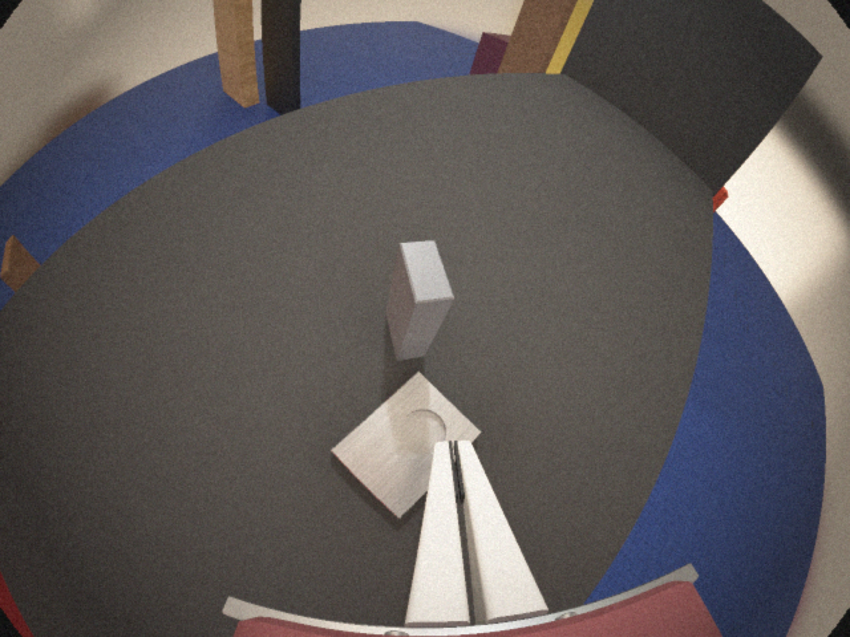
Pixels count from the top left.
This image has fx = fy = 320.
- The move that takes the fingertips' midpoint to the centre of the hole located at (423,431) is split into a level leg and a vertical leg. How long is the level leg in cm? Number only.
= 1.2
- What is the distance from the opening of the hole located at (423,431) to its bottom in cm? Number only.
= 0.4
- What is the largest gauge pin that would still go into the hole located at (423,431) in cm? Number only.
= 2.4
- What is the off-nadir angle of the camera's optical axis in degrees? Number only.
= 30
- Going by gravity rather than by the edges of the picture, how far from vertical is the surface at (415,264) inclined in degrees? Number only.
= 89
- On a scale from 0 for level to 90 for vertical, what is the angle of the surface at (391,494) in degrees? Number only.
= 0
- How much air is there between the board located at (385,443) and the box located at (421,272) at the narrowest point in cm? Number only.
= 1.1
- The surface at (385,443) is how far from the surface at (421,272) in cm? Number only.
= 8.7
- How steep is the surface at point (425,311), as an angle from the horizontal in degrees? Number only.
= 90
